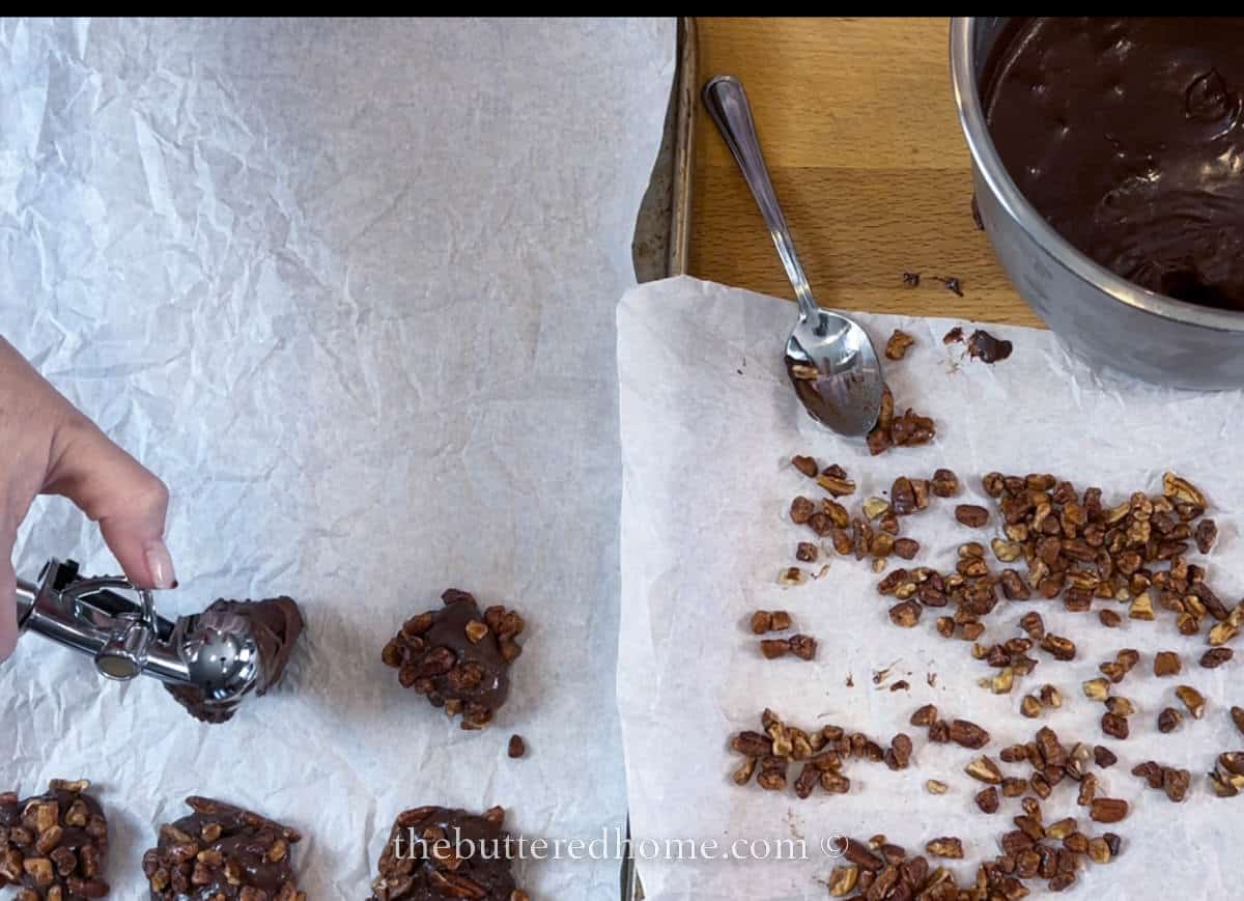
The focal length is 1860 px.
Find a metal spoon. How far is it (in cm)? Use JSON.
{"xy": [819, 331], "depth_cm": 80.6}
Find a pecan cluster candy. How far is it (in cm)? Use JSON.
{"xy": [458, 656], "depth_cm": 79.6}
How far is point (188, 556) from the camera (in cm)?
83.5
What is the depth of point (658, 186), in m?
0.83
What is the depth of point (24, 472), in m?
0.71
